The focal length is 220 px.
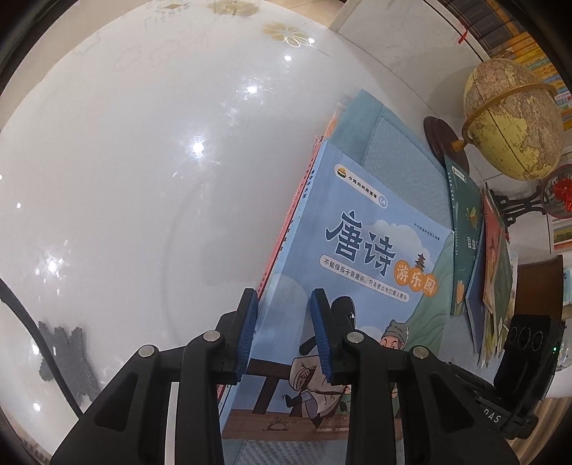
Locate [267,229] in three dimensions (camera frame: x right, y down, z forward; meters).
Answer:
(-0.011, -0.006, 0.153)

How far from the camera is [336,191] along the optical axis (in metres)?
0.14

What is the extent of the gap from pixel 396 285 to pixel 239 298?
11.7 centimetres

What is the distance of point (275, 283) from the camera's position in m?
0.12

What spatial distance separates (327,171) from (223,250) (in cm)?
8.7

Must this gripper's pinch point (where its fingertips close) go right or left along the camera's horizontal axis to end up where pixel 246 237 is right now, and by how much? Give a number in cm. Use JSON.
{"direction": "left", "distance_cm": 2.5}

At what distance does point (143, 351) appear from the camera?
64 millimetres

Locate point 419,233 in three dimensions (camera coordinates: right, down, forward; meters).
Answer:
(0.123, -0.005, 0.171)

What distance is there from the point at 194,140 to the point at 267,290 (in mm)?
121

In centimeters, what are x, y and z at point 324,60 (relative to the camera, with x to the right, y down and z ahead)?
(5.4, -23.5, 21.7)

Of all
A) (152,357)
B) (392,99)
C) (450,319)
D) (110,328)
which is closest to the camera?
(152,357)

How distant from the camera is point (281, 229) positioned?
0.511 ft

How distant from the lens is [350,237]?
143mm

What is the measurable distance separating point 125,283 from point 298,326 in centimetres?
11.4

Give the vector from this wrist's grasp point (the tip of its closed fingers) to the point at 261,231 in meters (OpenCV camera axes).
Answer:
(-0.015, -0.039, 0.020)

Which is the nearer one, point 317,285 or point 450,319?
point 317,285

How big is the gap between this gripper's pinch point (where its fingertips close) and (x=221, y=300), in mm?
41

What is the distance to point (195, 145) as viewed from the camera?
0.14m

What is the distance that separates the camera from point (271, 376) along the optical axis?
0.355 feet

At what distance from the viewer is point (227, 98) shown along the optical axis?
0.523 feet

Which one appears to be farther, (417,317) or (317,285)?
(417,317)

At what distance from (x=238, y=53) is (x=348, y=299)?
26.2cm

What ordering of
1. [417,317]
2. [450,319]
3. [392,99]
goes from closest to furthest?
[417,317] < [450,319] < [392,99]

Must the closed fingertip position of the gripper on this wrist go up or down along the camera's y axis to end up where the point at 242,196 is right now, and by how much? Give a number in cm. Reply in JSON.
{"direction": "up", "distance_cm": 6.4}

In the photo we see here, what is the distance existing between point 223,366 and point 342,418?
12.2 cm

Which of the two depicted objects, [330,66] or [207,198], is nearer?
[207,198]

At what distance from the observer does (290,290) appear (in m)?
0.12
